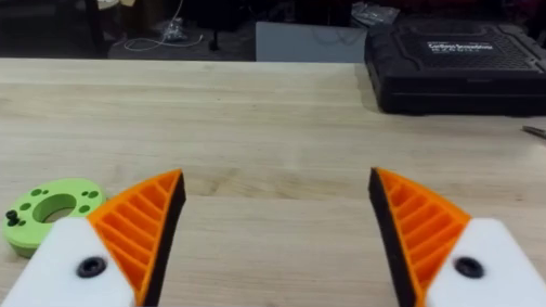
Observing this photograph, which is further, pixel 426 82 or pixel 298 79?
pixel 298 79

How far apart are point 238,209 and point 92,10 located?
1.108 meters

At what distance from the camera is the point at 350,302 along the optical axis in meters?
0.313

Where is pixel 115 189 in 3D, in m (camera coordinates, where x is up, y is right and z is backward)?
(-0.038, -0.166, -0.417)

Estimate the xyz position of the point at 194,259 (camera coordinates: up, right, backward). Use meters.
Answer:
(-0.093, -0.069, -0.345)

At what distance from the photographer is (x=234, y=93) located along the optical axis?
572 mm

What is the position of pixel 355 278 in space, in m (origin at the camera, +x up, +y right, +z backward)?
(-0.104, 0.069, -0.329)

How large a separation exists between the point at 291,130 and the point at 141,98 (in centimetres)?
22.8

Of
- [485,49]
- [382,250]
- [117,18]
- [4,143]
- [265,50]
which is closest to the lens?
[382,250]

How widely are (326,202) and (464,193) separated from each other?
0.142 meters

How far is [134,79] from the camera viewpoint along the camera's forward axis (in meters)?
0.610

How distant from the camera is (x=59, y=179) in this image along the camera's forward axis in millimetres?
399

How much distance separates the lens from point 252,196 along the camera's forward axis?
406mm

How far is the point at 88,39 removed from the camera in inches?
48.84

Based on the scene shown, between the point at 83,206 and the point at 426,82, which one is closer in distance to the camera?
the point at 83,206

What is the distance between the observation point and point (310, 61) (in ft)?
5.075

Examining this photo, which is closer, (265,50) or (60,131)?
(60,131)

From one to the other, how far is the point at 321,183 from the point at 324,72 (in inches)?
10.14

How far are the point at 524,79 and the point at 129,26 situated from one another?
3086 millimetres

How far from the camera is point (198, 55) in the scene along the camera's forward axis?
110.28 inches

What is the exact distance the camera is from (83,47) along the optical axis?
1.231m

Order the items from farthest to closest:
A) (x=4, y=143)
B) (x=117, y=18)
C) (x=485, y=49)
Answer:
1. (x=117, y=18)
2. (x=485, y=49)
3. (x=4, y=143)

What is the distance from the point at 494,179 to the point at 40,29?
46.42 inches
